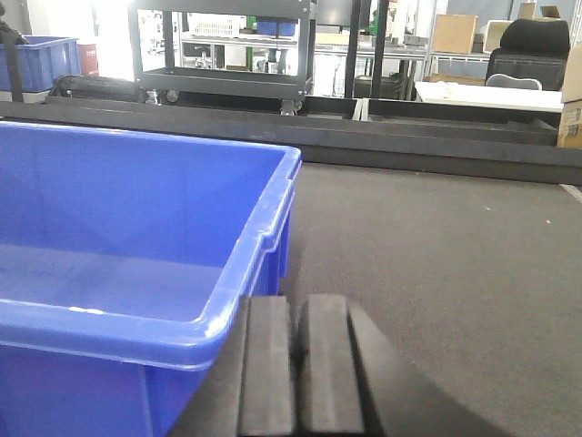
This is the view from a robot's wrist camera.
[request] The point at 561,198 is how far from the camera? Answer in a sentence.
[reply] The distance between the lens and the point at 561,198 is 90.6 centimetres.
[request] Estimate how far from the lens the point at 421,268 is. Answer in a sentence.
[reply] The z-distance from the camera to the point at 421,268 is 62.1 centimetres.
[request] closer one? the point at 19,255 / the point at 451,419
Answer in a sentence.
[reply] The nearer to the camera, of the point at 19,255 and the point at 451,419, is the point at 451,419.
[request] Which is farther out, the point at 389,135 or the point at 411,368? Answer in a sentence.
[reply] Of the point at 389,135 and the point at 411,368, the one with the larger depth is the point at 389,135.
